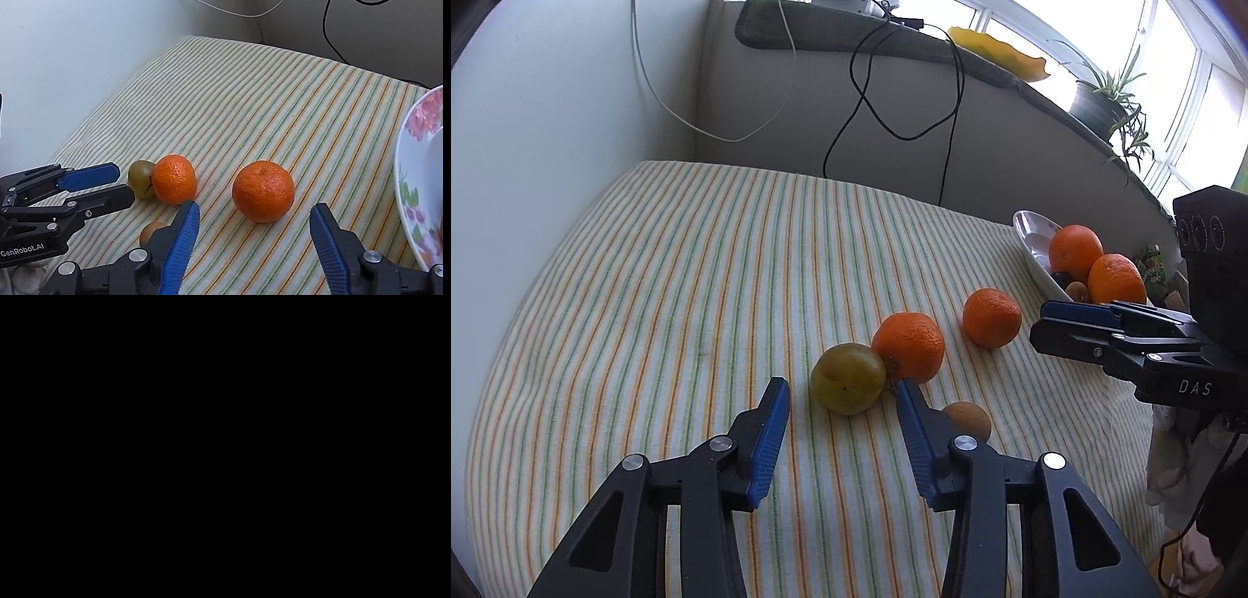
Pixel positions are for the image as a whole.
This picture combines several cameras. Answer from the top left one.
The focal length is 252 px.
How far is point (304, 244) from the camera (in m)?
0.144
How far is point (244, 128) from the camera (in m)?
0.218
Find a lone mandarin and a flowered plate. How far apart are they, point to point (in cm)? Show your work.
Lone mandarin: at (263, 191), depth ≈ 14.1 cm
Flowered plate: at (430, 114), depth ≈ 14.4 cm
Difference across the image ≈ 12.8 cm
Depth difference = 14.4 - 14.1 = 0.3 cm
Straight-line distance = √(difference across the image² + depth difference²) = √(12.8² + 0.3²) = 12.8 cm
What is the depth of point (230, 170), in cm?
19.4
